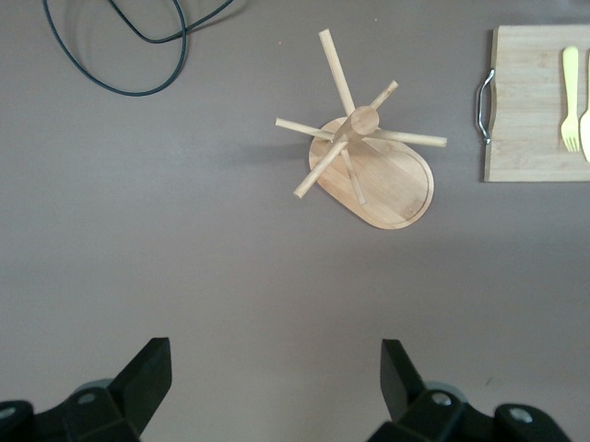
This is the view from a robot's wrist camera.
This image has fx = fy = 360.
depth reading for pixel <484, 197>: 594 millimeters
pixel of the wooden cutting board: <525, 138>
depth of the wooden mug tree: 578 millimeters
